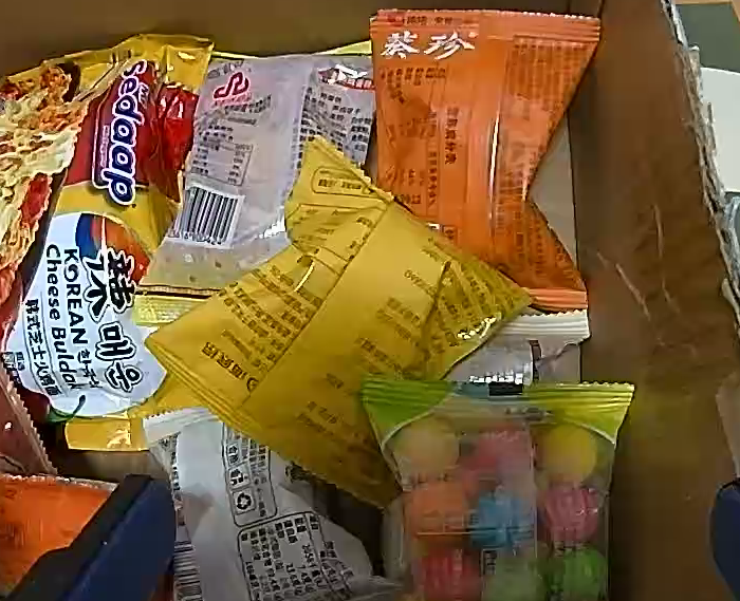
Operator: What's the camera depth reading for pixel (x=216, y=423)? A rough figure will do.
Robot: 0.20 metres
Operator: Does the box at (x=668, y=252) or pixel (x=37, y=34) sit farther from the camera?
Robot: pixel (x=37, y=34)
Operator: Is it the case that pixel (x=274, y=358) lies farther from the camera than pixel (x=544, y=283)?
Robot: nope
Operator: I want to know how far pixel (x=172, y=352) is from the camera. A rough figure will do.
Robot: 0.17 metres
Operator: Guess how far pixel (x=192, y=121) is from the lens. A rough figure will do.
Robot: 0.23 metres
